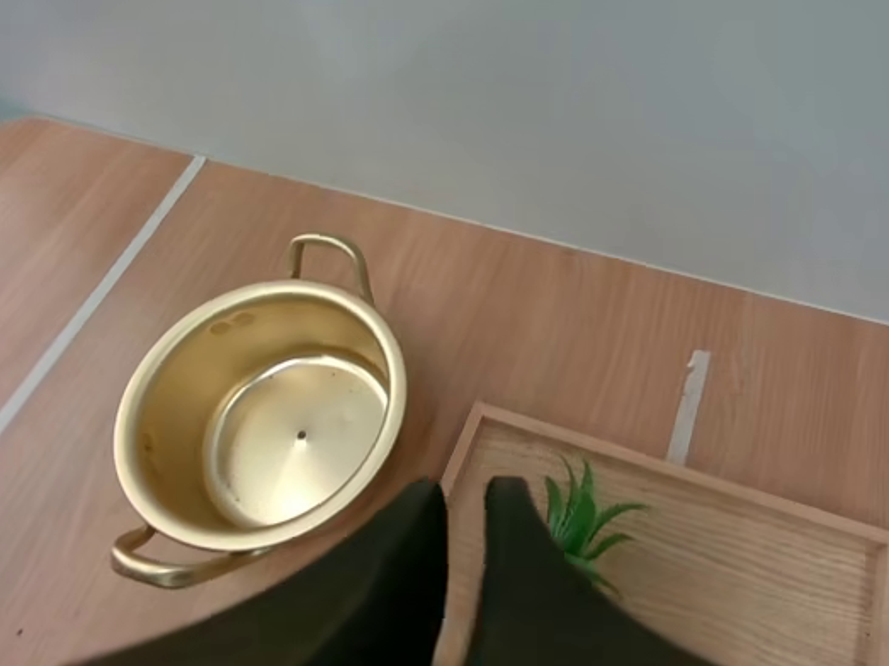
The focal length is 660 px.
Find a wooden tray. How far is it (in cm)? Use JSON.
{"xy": [772, 586], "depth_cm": 37.3}
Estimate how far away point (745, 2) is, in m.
0.286
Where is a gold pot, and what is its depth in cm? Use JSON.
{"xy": [259, 413], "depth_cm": 44.7}
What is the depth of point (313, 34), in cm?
39.9
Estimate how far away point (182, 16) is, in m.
0.423
